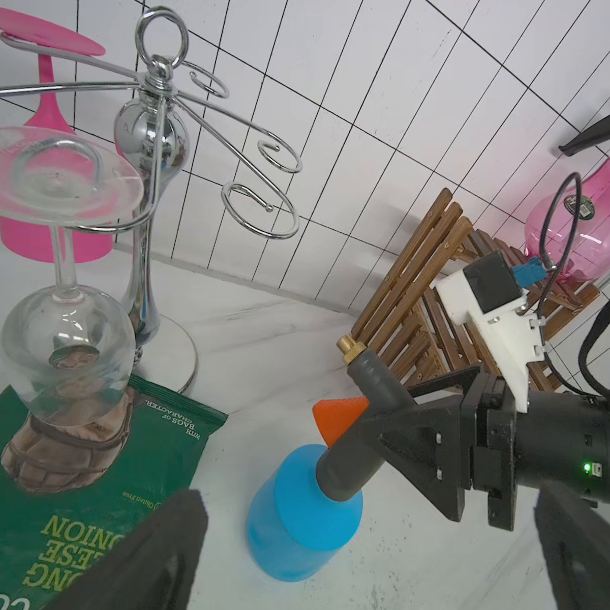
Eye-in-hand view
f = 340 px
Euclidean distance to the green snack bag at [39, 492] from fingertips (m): 0.287
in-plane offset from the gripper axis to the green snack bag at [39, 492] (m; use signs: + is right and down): -0.231, 0.137
